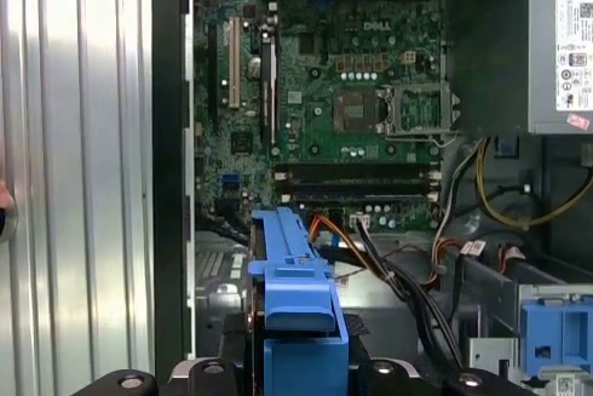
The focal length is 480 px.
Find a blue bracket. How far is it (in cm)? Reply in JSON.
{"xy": [591, 334], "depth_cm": 32.1}
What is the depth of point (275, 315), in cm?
12.4
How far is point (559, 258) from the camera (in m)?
0.438
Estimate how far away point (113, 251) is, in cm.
49.2
